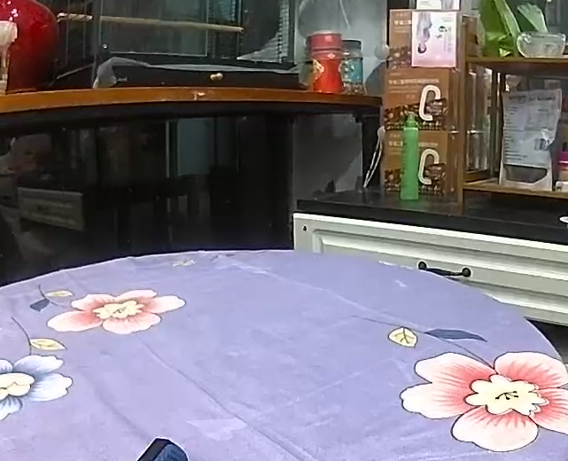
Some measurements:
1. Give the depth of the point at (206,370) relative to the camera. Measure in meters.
0.470 m
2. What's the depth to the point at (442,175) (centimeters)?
129.2 cm
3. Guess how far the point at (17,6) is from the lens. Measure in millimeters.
992 mm
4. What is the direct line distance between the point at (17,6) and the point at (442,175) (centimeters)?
107.4 cm
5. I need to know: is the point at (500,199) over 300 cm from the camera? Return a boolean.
False
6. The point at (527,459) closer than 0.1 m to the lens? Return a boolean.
False
